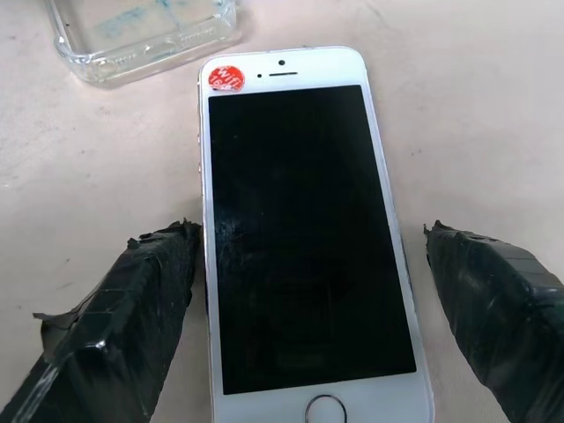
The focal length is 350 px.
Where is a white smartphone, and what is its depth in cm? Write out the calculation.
Pixel: (299, 237)
Endpoints: (205, 242), (399, 233)
Size in the image = sqrt((399 - 205)**2 + (242 - 233)**2) = 194 px
Physical size ~ 5.6 cm
Depth = focal length * physical size / size in the image = 350 * 5.6 / 194 = 10.1 cm
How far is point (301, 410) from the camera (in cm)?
8.4
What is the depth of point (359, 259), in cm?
9.7
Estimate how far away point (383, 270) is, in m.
0.096
